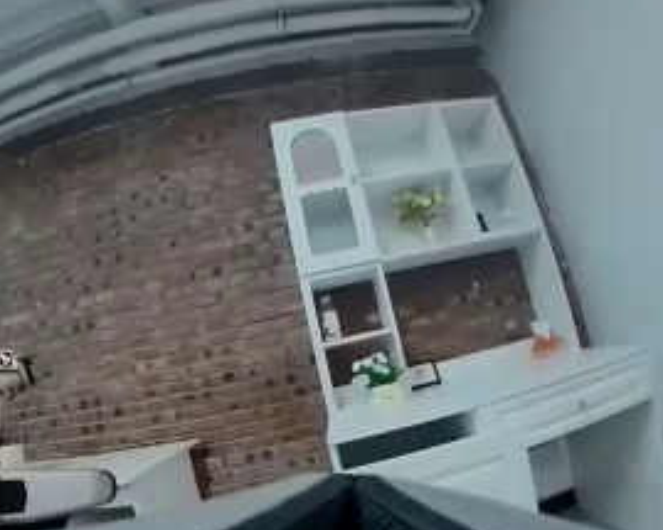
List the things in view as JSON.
["white desk with shelves", "potted plant with white flowers", "yellow-green plant", "bottle", "picture frame", "orange tissue holder", "small black object", "brick wall", "ceiling pipes"]
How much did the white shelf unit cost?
Can't tell from the photo.
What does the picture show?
A tilted view of a white desk with shelves, holding plants and a few small items, against a brick wall.
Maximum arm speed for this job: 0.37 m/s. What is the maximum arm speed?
The maximum arm speed is 0.37 m/s.
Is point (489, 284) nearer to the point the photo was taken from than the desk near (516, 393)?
no
